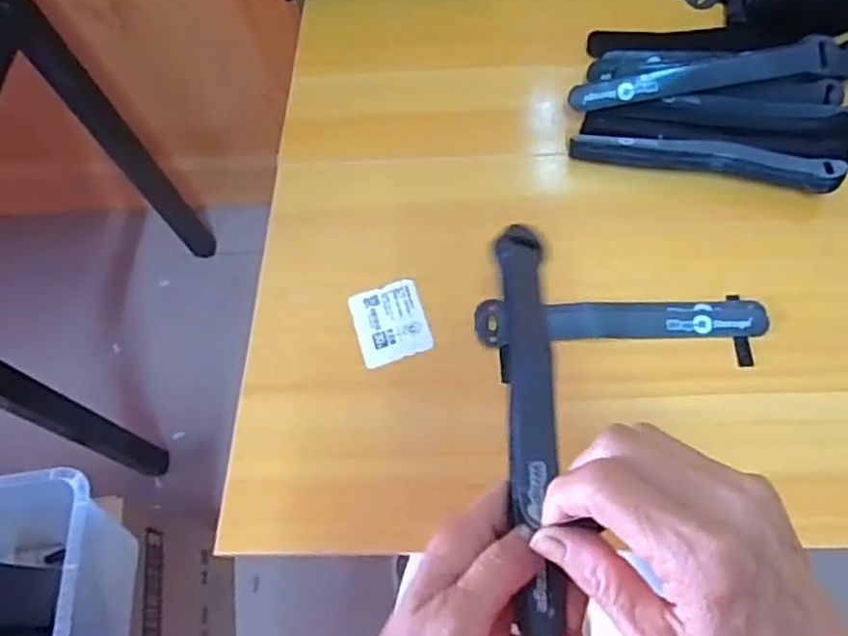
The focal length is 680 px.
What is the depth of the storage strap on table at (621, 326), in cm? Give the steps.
Edges: (475, 335), (768, 331)
Actual span ≈ 20.4 cm
Span in the image = √((768 - 475)² + (335 - 331)²) = 293 px
Distance from the camera = focal length × actual span / span in the image = 680 × 20.4 / 293 = 47.3 cm
